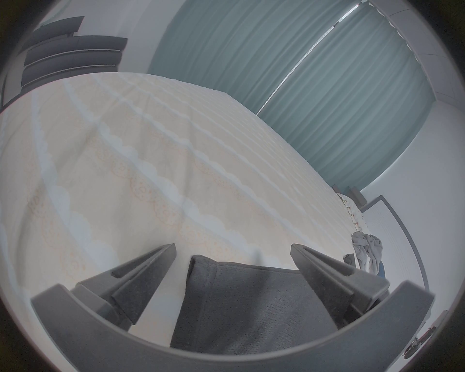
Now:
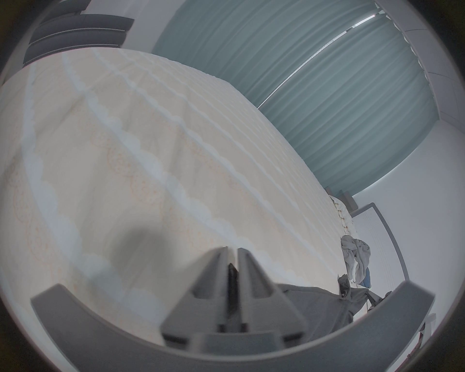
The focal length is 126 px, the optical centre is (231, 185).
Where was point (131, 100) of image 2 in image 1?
[139, 127]
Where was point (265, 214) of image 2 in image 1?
[271, 221]
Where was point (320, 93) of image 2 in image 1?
[316, 92]
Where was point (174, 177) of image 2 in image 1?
[189, 198]
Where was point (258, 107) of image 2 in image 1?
[257, 114]
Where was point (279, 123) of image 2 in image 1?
[280, 126]
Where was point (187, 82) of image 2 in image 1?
[187, 100]
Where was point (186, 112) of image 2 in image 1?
[191, 133]
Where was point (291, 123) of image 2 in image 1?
[292, 125]
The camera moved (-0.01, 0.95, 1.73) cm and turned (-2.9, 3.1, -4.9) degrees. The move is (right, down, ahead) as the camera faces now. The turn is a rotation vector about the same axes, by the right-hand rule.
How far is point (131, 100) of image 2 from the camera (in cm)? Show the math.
In image 1: (139, 127)
Lens distortion: too large to triangulate
Estimated depth ≈ 11.0 cm
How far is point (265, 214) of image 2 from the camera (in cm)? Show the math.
In image 1: (271, 221)
Lens distortion: small
Corrected for the turn = (271, 221) rotated by (2.9, -3.1, 4.9) degrees = (260, 217)
Disparity in x = 260 − 265 = -5 px, too small to triangulate
Estimated depth ≈ 16.2 cm
